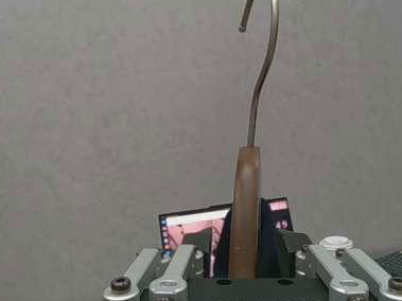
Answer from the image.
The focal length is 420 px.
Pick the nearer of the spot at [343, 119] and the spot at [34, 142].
Pretty sure it's the spot at [34, 142].
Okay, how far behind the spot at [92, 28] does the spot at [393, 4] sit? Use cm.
by 16.0 cm
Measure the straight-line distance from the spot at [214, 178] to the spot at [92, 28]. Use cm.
Roughly 44.2 cm in a straight line.
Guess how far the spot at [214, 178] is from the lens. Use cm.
Approximately 100.2 cm.
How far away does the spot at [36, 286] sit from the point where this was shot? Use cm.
Estimated at 93.1 cm.
